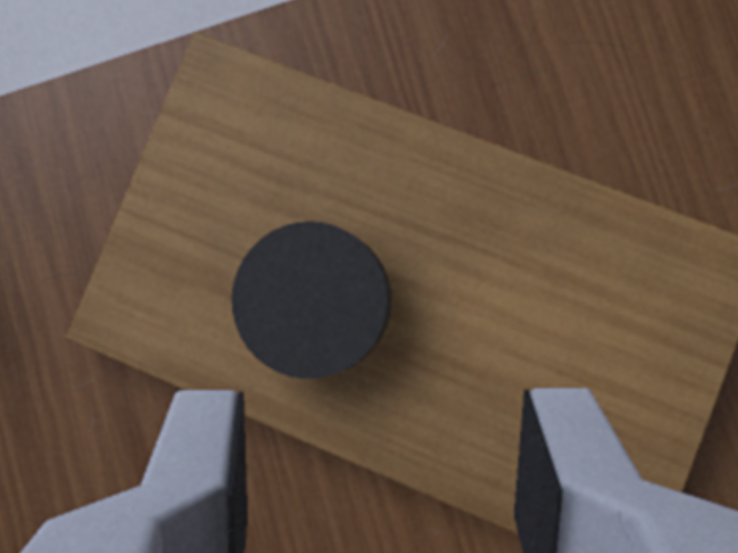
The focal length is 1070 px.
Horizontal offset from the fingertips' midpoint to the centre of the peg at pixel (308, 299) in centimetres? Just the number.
4.4
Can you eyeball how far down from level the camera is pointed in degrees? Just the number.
84
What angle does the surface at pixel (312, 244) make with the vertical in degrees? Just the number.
90
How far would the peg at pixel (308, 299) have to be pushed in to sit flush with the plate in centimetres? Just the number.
2.2
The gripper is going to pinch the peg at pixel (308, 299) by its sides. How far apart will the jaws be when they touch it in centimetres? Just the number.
4.8
